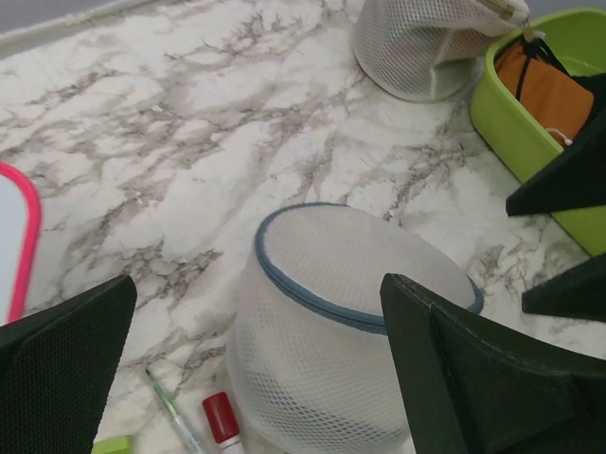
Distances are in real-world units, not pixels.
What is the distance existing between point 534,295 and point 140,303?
296 mm

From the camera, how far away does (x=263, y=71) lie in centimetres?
50.3

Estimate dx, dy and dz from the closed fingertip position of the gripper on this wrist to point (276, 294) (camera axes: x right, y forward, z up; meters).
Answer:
(-0.002, 0.134, -0.026)

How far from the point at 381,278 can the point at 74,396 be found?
230 millimetres

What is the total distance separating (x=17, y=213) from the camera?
0.195 m

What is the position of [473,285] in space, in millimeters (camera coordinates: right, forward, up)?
(128, 316, -44)

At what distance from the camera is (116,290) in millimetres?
126

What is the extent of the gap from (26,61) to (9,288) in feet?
1.179

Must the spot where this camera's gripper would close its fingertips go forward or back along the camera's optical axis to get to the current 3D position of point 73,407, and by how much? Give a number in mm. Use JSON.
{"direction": "back", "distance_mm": 50}

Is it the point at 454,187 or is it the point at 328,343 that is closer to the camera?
the point at 328,343

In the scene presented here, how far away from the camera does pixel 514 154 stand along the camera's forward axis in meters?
0.489

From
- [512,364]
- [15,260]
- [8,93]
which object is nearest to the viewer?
[512,364]

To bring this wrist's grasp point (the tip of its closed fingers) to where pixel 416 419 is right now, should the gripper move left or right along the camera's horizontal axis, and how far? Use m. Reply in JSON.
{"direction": "right", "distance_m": 0.048}

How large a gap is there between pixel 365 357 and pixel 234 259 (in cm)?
16.6

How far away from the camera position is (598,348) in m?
0.433

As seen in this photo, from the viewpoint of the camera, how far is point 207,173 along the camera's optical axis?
423 millimetres

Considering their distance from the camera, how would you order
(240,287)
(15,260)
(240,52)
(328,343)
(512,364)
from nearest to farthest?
(512,364)
(15,260)
(328,343)
(240,287)
(240,52)

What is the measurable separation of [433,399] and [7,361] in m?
0.095

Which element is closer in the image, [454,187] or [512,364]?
[512,364]

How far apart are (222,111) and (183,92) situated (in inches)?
2.00

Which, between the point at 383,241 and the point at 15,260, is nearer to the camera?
the point at 15,260

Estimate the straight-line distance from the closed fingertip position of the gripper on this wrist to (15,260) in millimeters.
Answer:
137

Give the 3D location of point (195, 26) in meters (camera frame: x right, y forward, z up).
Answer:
(-0.137, 0.513, 0.254)

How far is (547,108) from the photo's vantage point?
1.693 ft

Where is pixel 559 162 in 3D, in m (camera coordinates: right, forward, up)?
(0.133, 0.221, 0.034)

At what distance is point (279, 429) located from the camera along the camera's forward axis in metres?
0.280

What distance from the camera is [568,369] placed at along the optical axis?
0.065 m
